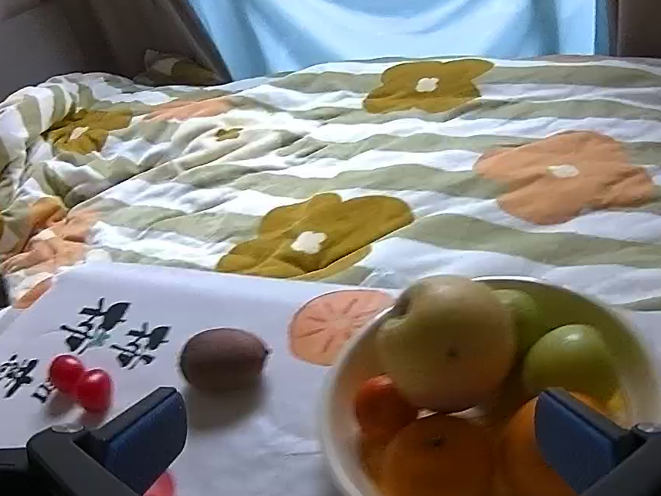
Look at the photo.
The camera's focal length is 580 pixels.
Would a ruler show the kiwi at (222, 360) as wider than 0.02 m? True or false?
true
I'd like to know the distance between the apple at (445, 342) and the bowl at (642, 391). Measure in m.
0.13
Which one is closer up, the flowered quilt at (642, 185) or the apple at (445, 342)?
apple
Depth of the kiwi at (222, 360) from the viewer in m?
0.39
